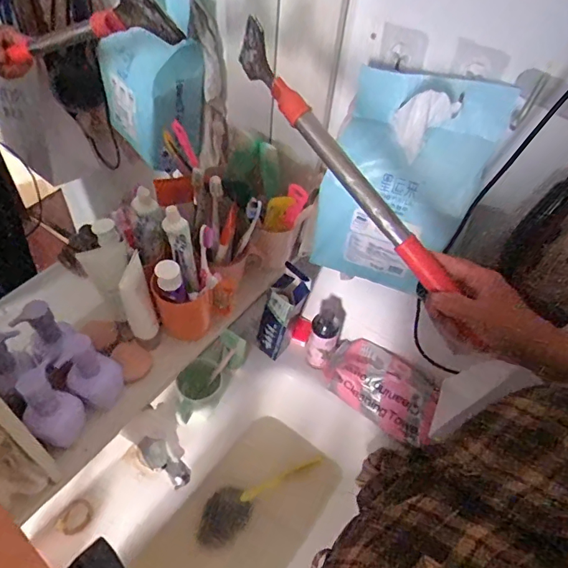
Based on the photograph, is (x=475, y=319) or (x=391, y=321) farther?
(x=391, y=321)

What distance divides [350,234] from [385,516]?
0.400 meters

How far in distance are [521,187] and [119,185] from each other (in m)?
0.808

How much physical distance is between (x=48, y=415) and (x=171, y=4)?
1.947 feet

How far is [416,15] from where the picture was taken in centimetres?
57.3

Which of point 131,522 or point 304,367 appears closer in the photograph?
point 131,522

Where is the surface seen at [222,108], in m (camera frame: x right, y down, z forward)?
(-0.103, -0.290, 0.776)

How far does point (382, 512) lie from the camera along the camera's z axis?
279mm

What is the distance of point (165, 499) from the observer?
0.855 meters

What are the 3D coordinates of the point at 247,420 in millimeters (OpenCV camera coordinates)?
(-78, 291, 997)

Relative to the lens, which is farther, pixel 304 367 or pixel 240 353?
pixel 304 367

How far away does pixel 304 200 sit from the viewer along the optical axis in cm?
65.7

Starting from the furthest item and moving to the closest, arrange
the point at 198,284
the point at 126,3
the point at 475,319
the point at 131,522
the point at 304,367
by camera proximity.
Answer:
1. the point at 304,367
2. the point at 131,522
3. the point at 198,284
4. the point at 126,3
5. the point at 475,319

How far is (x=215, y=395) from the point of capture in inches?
33.35

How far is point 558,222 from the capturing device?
0.539 metres

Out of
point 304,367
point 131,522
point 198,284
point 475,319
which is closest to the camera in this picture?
point 475,319

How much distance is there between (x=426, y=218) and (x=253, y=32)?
0.953 ft

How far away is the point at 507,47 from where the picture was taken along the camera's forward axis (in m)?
0.577

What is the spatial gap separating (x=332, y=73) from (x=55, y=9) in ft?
1.878

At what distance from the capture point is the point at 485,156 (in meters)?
0.541

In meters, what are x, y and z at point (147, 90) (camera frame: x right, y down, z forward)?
(-0.205, -0.292, 0.707)

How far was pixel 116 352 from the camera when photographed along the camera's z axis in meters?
0.672

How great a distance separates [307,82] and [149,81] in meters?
0.243
